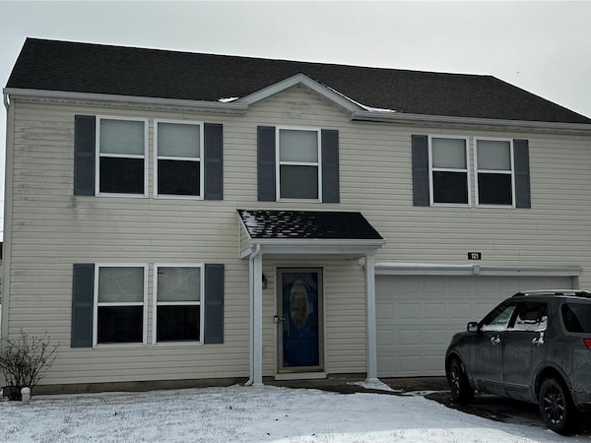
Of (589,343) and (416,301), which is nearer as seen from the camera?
(589,343)

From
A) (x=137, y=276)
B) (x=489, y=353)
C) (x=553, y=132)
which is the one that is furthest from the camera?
(x=553, y=132)

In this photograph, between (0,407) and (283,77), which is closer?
(0,407)

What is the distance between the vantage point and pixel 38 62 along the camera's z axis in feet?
45.6

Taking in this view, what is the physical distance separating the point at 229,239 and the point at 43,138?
12.7ft

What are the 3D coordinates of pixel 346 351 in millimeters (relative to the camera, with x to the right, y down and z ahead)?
(1009, 2596, 13736)

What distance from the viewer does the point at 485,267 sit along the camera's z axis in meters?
14.6

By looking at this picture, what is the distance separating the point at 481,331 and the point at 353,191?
4.80 metres

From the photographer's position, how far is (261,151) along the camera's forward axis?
13.7 meters

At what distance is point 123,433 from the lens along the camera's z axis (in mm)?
8106

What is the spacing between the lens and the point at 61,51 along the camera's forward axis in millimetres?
14915

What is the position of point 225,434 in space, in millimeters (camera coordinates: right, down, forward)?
(-808, 2445, 7917)

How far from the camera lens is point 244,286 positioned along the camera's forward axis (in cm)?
1330

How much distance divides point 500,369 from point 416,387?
3352 millimetres

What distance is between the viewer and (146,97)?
513 inches

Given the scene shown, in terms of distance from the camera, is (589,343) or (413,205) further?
(413,205)

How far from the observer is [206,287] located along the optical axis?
514 inches

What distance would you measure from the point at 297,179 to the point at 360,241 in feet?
7.00

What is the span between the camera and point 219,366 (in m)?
13.0

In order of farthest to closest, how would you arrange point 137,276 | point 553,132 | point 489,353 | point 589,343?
point 553,132, point 137,276, point 489,353, point 589,343

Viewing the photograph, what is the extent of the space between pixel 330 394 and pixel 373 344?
2.21 meters

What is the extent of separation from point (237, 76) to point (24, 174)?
5.34 metres

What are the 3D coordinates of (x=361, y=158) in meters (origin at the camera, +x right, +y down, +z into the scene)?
(1.37, -1.29, 14.23)
